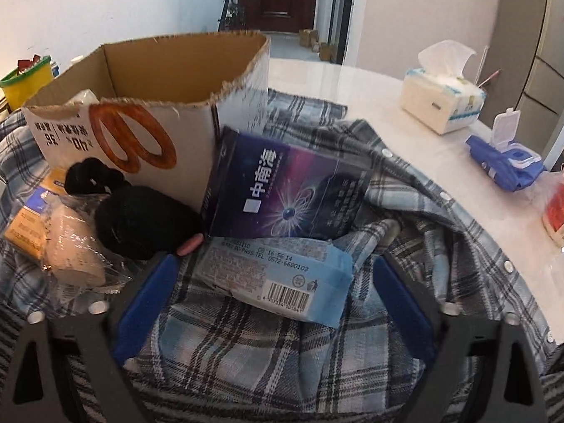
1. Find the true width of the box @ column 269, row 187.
0.048 metres.
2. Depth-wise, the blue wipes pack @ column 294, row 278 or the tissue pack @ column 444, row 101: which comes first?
The blue wipes pack.
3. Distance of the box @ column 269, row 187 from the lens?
0.120 metres.
